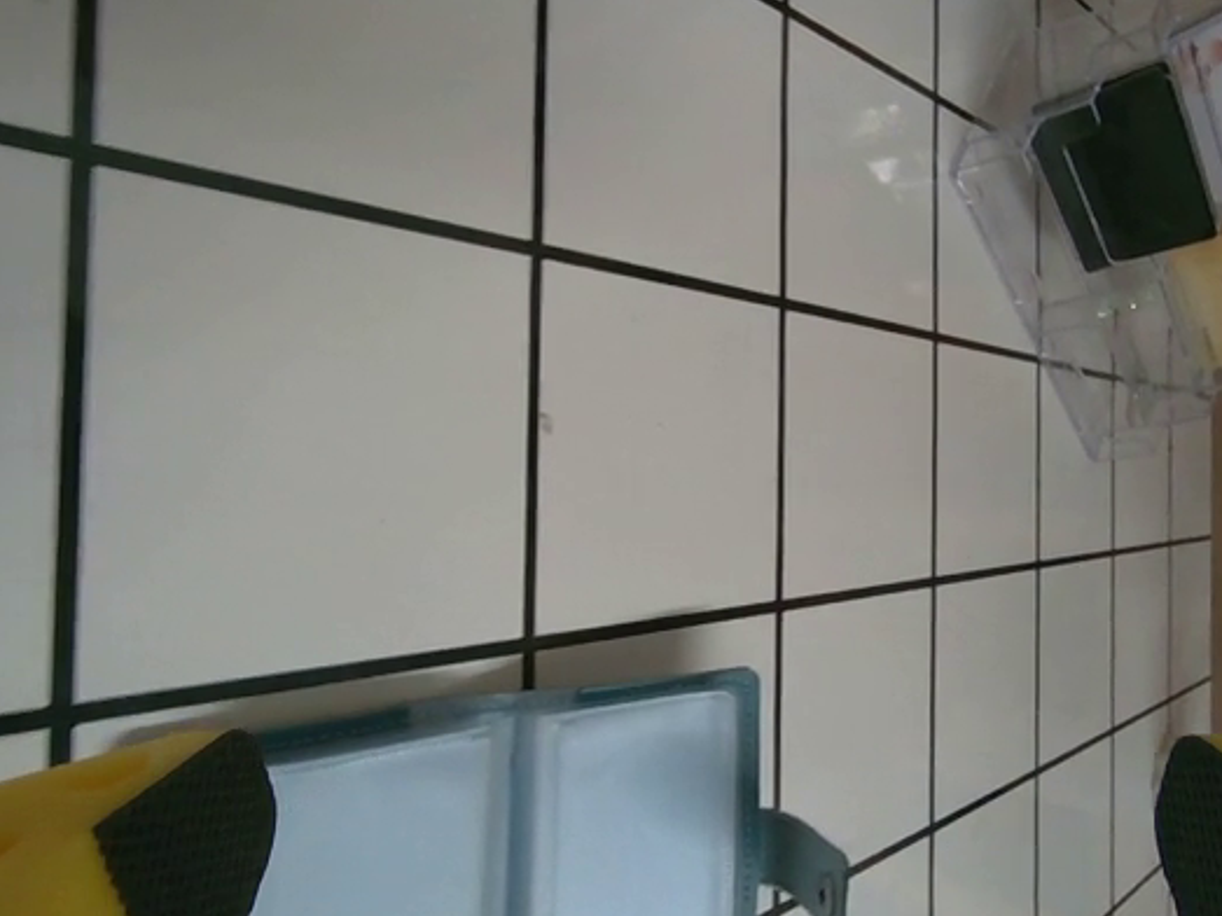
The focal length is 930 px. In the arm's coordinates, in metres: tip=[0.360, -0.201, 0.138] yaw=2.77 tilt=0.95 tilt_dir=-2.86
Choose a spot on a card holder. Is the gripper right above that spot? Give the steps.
Card holder: at (505, 833)
Where the gripper would land: (224, 639)
Error right in the image ~ 0.058 m
Error up in the image ~ -0.048 m
Image right, in the arm's axes = (cos(yaw), sin(yaw)) = (cos(2.77), sin(2.77)) = (-0.932, 0.363)
Image up, in the arm's axes = (-sin(yaw), cos(yaw)) = (-0.363, -0.932)
Move = error right * image right + error up * image up = 0.058 * (-0.932, 0.363) + (-0.048) * (-0.363, -0.932) = (-0.037, 0.066) m
Goal = tip + move = (0.360, -0.201) + (-0.037, 0.066) = (0.323, -0.135) m
Length of the move = sqrt((-0.037)**2 + 0.066**2) = 0.076 m
Lined up (within 0.02 m)? 0.076 >= 0.02, so no
